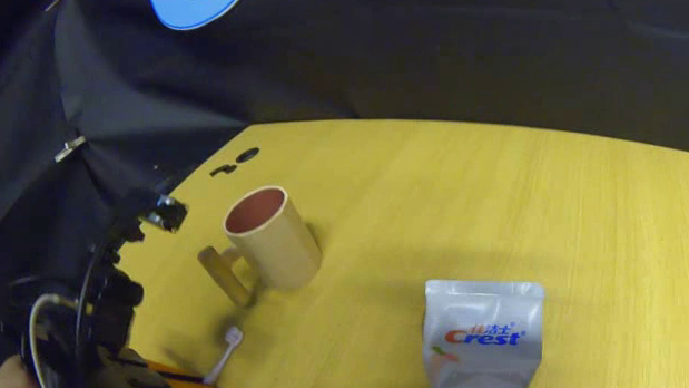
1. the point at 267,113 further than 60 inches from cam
No.
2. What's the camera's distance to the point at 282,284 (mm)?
387
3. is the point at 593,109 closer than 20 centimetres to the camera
No.
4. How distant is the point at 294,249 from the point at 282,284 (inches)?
2.1
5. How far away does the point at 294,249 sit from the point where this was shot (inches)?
14.5
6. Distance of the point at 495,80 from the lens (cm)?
47.0
